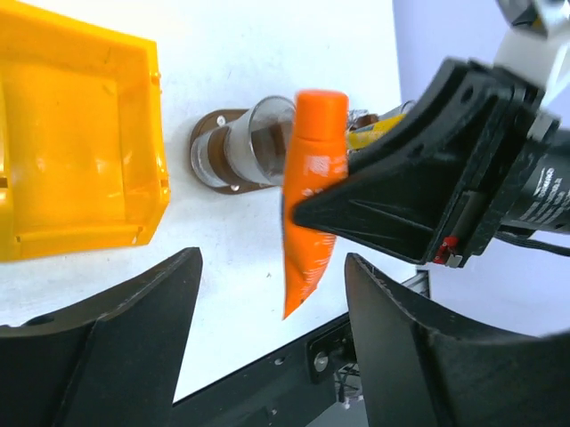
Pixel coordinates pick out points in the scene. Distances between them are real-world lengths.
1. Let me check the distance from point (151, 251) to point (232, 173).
4.9 inches
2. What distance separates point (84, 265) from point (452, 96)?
13.1 inches
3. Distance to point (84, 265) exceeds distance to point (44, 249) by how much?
2.2 inches
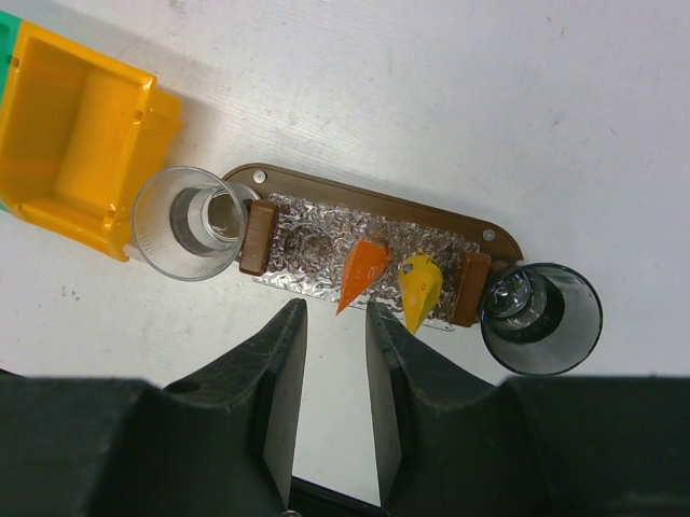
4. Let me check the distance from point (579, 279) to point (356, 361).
9.5 inches
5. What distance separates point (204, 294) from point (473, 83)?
13.6 inches
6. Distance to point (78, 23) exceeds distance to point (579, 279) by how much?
5.2 inches
